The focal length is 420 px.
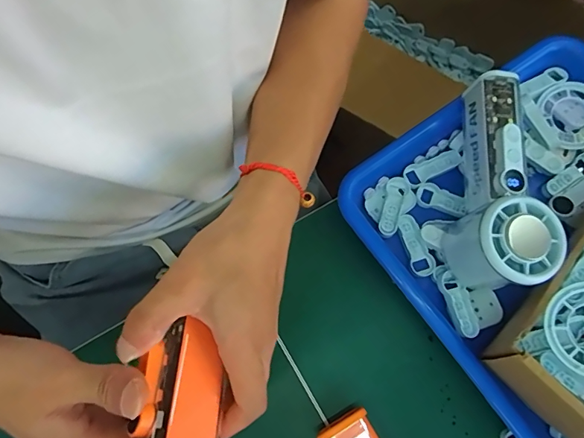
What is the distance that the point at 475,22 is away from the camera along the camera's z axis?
2.530 feet

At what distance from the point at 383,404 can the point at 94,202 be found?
10.16 inches

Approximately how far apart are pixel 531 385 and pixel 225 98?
258mm

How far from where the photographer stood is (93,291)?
0.422m

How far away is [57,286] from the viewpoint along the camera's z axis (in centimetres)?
40.3

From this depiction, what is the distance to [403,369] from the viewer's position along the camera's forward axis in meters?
0.319

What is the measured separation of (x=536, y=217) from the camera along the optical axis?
0.274 m

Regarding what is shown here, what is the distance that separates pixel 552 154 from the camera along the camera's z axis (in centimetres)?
35.0

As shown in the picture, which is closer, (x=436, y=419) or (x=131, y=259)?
(x=436, y=419)

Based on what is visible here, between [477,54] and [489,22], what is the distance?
0.077 m

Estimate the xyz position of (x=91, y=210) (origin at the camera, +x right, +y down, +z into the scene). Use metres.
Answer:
(-0.143, -0.006, 0.299)

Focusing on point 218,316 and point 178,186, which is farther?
point 178,186

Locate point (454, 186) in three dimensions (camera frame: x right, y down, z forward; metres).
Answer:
(0.133, -0.026, 0.354)

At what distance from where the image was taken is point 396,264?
12.45 inches

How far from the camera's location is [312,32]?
28.6 cm

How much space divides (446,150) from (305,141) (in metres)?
0.153

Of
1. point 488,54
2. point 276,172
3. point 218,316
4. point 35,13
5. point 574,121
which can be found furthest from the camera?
point 488,54

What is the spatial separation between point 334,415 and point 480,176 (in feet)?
0.671

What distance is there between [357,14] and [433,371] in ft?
0.860

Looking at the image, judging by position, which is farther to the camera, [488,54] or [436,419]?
[488,54]

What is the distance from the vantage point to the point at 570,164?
35.2cm

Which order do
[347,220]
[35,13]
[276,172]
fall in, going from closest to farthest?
[35,13] → [276,172] → [347,220]

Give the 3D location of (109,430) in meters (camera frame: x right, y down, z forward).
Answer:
(-0.097, 0.113, 0.216)
